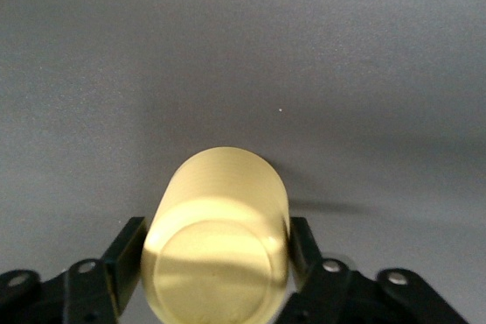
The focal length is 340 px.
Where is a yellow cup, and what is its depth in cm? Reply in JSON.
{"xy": [214, 257], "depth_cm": 12.8}
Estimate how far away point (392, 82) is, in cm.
20.6
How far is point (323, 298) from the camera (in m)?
0.09
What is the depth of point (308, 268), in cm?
11.6
